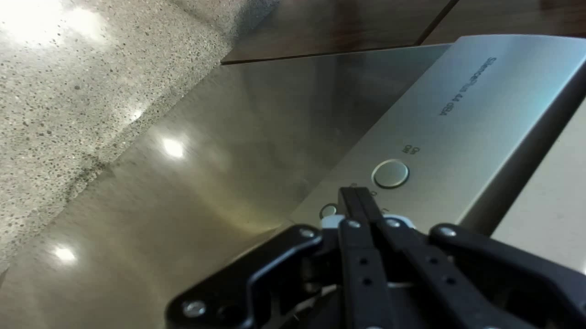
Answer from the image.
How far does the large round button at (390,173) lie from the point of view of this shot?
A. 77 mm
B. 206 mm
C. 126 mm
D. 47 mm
B
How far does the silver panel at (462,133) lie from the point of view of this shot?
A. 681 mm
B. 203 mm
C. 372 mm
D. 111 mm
B
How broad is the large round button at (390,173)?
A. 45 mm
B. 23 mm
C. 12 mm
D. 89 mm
B
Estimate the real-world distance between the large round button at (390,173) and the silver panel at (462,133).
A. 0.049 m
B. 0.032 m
A
